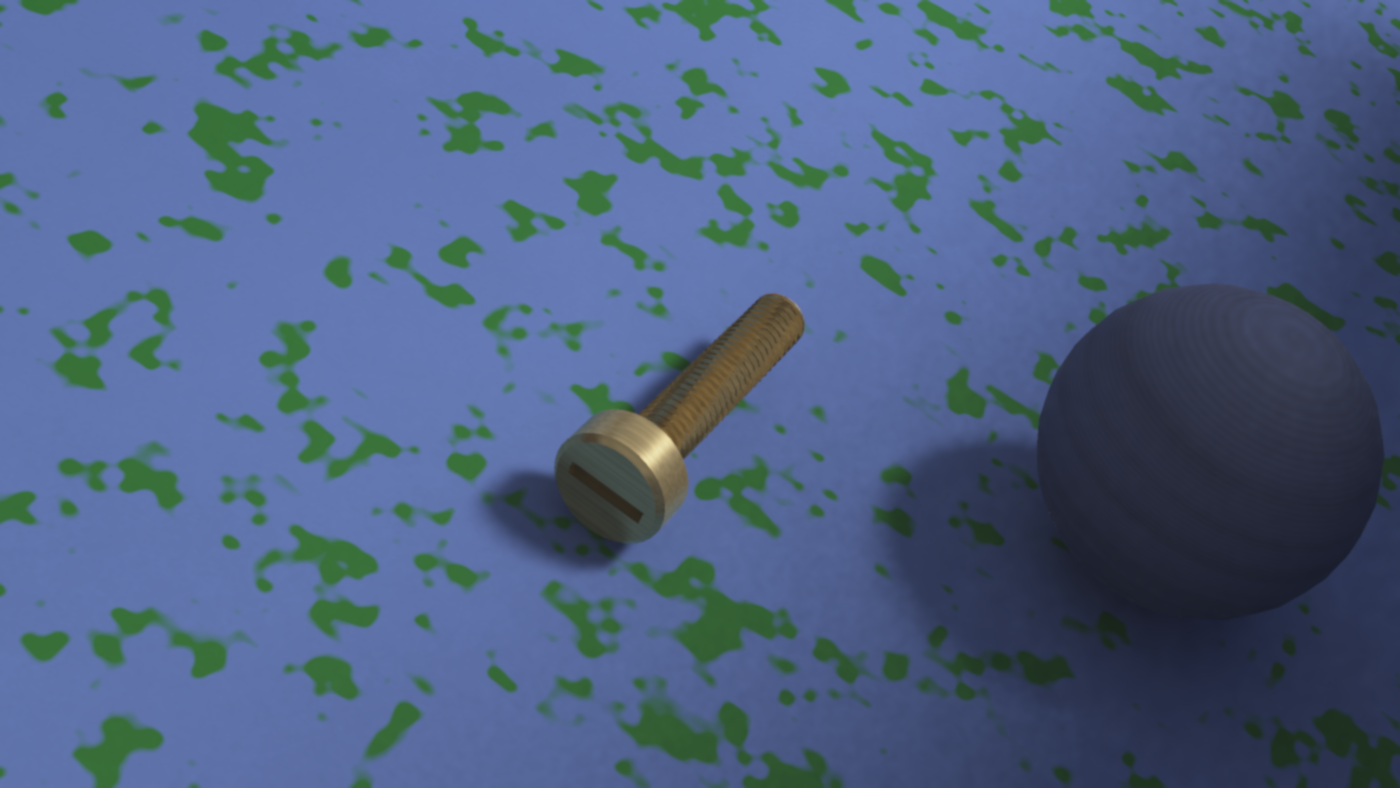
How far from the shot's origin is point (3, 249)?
230 millimetres

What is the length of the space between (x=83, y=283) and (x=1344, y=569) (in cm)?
17.6

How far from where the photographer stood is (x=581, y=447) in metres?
0.225

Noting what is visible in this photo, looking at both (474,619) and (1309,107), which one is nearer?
(474,619)

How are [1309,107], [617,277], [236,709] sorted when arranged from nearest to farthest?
[236,709] → [617,277] → [1309,107]

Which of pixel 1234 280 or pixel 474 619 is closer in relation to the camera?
pixel 474 619

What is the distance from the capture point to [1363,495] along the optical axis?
0.770ft

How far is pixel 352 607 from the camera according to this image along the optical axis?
8.39 inches

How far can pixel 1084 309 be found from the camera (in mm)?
298

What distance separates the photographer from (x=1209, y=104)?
354 mm

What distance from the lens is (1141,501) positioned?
9.14 inches

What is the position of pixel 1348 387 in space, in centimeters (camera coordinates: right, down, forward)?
(7.8, -0.1, 23.4)

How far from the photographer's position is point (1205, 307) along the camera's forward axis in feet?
0.780

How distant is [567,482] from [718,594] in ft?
0.074

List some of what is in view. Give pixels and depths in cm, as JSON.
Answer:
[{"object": "ball", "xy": [1210, 452], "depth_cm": 22.8}]

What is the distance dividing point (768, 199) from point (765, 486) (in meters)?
0.057

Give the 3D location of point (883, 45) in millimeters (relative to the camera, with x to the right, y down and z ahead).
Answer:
(31, -59, 328)

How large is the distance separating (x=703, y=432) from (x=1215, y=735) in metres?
0.076
